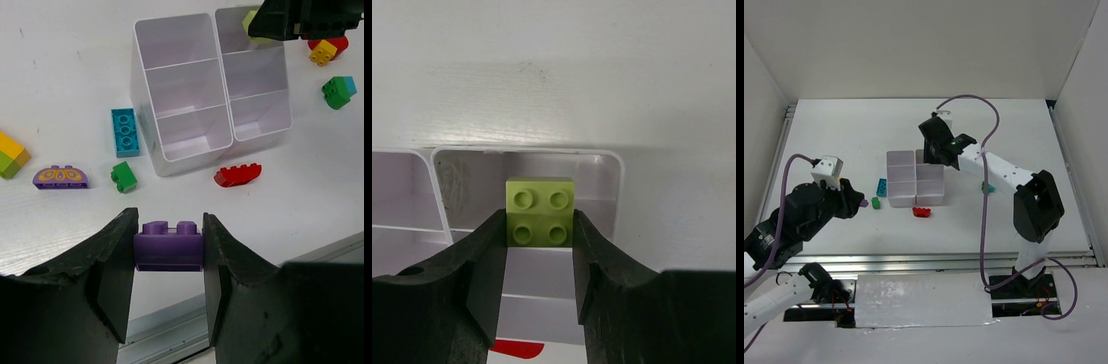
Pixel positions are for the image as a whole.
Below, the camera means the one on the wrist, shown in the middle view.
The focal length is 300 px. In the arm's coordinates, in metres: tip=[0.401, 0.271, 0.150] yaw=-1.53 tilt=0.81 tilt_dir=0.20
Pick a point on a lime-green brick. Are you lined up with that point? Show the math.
Lime-green brick: pixel (540, 208)
Going straight down, the gripper lands at: (539, 218)
Gap right in the image ≈ 0.002 m
Gap up in the image ≈ 0.007 m
Image right, in the arm's axes = (cos(yaw), sin(yaw)) = (cos(-1.53), sin(-1.53)) = (0.041, -0.999)
Image up, in the arm's axes = (-sin(yaw), cos(yaw)) = (0.999, 0.041)
Move = gap right × image right + gap up × image up = 0.002 × (0.041, -0.999) + 0.007 × (0.999, 0.041) = (0.007, -0.002) m
Goal = tip + move = (0.401, 0.271) + (0.007, -0.002) = (0.408, 0.269) m
Length of the move = √(0.007² + (-0.002)²) = 0.007 m
Lined up (within 0.02 m)? 0.007 < 0.02, so yes
